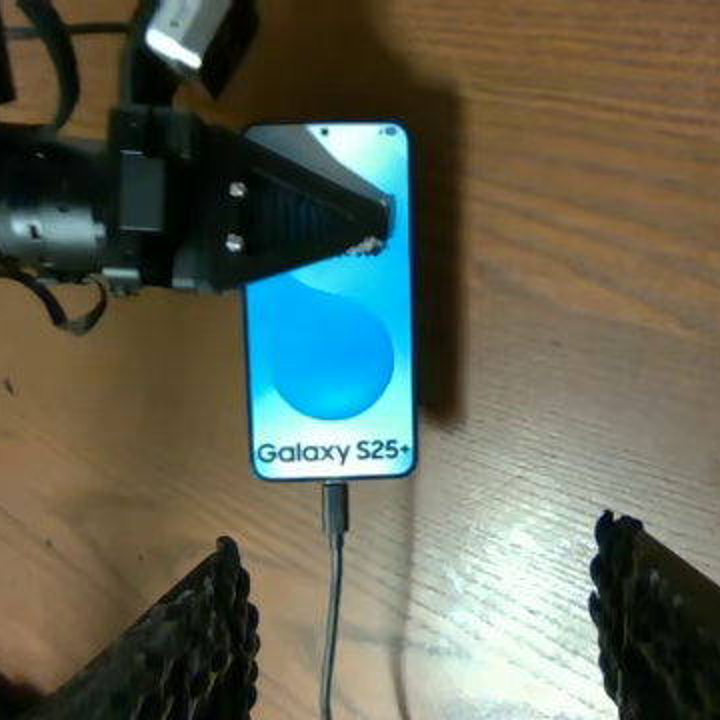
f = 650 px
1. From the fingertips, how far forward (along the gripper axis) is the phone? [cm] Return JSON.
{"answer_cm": 19.0}
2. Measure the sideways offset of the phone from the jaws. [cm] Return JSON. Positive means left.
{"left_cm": 3.4}
